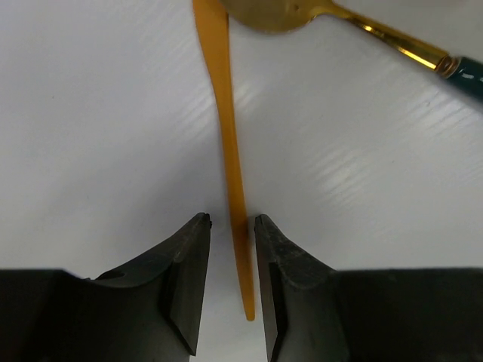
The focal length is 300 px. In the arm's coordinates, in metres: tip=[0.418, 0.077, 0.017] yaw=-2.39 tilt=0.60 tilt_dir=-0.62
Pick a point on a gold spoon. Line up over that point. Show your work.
Gold spoon: at (266, 15)
Spot straight below the gripper: (232, 217)
Offset right in the image: about 0.016 m
Offset up in the image: about 0.089 m
Image right, in the arm's axes = (cos(yaw), sin(yaw)) = (cos(-2.39), sin(-2.39)) = (-0.731, -0.683)
Image up, in the arm's axes = (-sin(yaw), cos(yaw)) = (0.683, -0.731)
Move = offset right * image right + offset up * image up = 0.016 * (-0.731, -0.683) + 0.089 * (0.683, -0.731) = (0.049, -0.076) m
New position = tip + move = (0.418, 0.077) + (0.049, -0.076) = (0.467, 0.001) m
Length of the move = sqrt(0.049^2 + (-0.076)^2) = 0.090 m
Lined up to begin with (within 0.02 m)? 0.090 >= 0.02, so no
